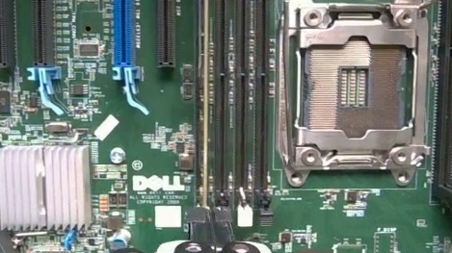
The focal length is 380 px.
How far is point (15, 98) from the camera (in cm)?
19.6
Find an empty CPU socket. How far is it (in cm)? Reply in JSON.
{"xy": [355, 83], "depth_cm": 19.2}
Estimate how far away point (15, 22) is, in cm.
19.2
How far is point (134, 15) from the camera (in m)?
0.19
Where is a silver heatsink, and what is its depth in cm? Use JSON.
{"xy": [43, 186], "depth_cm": 19.0}
